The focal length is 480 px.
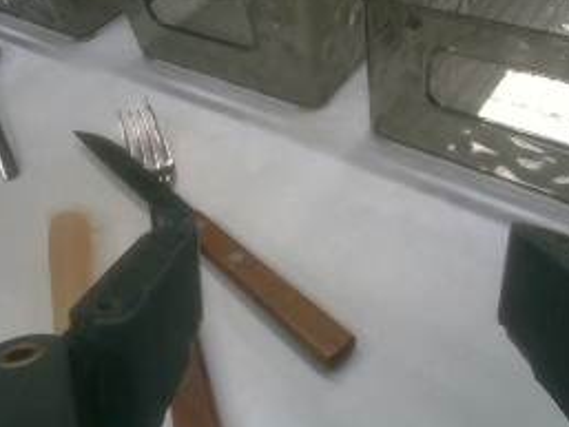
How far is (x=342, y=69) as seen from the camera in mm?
279

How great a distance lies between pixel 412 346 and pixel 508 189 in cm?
9.3

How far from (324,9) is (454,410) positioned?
0.631 ft

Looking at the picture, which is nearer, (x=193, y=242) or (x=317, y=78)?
(x=193, y=242)

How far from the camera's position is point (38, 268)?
0.23 meters

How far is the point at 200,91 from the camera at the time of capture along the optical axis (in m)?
0.31

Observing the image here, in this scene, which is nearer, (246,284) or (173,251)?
(173,251)

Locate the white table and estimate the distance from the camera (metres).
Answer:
[415,319], 0.187 metres

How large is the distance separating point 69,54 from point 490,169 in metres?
0.30

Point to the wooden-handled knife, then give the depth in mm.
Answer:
(215, 253), 210 mm

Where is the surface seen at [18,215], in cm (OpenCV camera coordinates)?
(-13.9, 0.1, 25.9)

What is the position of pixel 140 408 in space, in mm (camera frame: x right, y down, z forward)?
(-21, 28, 70)

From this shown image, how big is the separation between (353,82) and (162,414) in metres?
0.25

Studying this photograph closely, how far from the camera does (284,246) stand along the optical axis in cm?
21.9

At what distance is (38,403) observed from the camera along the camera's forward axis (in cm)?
5.7

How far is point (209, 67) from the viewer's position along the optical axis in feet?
1.01

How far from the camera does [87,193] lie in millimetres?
262

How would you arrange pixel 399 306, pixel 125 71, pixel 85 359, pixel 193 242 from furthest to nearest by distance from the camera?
pixel 125 71 > pixel 399 306 > pixel 193 242 > pixel 85 359

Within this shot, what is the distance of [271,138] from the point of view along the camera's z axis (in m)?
0.27
